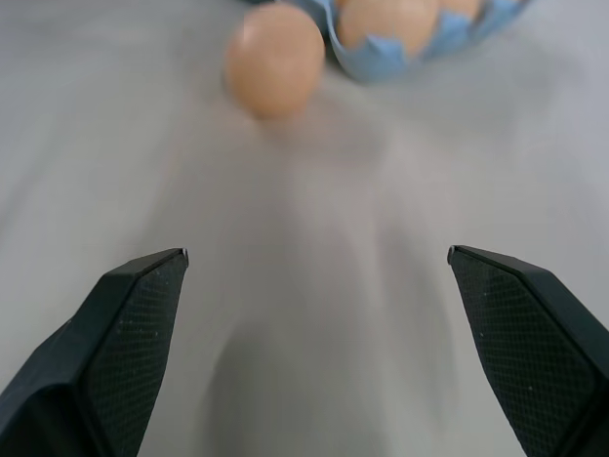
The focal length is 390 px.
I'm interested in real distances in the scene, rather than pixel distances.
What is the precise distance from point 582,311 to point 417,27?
150 millimetres

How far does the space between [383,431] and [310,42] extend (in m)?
0.14

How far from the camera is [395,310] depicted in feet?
0.43

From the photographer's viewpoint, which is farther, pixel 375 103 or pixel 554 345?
pixel 375 103

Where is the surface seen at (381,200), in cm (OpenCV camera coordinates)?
(3.2, -1.2, 16.3)

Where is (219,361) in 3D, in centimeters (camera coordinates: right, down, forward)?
(-2.6, 4.0, 11.5)

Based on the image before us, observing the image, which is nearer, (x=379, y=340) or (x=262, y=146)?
(x=379, y=340)

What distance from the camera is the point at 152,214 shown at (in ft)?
0.48

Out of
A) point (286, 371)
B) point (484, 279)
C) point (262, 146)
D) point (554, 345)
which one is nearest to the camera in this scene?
point (554, 345)

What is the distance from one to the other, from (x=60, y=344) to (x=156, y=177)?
109mm

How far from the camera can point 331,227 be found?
152 millimetres

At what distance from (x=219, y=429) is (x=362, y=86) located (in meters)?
0.17

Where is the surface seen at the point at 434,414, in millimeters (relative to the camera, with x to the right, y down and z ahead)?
(38, 54, 112)

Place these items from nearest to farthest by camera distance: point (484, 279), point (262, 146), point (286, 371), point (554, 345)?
point (554, 345), point (484, 279), point (286, 371), point (262, 146)

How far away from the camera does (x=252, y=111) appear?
0.18 metres

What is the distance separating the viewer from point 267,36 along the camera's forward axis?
0.496 ft

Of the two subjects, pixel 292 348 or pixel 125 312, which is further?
pixel 292 348

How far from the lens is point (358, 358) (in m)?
0.12

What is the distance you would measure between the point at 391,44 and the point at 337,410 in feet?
0.50

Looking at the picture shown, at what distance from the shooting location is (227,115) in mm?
183

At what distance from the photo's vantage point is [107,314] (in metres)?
0.06

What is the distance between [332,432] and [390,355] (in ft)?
0.10

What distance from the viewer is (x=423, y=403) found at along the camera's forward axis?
0.375 ft
